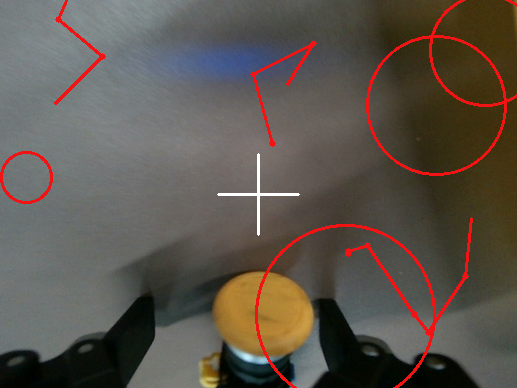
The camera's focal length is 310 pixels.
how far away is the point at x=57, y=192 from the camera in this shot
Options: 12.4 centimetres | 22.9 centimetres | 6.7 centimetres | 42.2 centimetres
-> 12.4 centimetres
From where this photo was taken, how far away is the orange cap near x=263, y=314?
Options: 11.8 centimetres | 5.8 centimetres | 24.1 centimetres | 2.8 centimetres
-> 11.8 centimetres
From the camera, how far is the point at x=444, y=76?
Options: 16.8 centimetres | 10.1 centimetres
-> 10.1 centimetres
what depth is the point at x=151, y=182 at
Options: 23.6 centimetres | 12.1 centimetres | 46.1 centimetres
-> 12.1 centimetres
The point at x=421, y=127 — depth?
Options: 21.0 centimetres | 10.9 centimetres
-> 10.9 centimetres
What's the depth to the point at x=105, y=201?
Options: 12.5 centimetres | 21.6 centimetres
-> 12.5 centimetres
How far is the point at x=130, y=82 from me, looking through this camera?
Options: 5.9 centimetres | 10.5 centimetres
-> 10.5 centimetres
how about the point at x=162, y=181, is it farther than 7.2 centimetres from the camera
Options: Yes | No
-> Yes
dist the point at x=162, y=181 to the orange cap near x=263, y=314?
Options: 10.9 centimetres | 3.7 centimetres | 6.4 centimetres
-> 6.4 centimetres
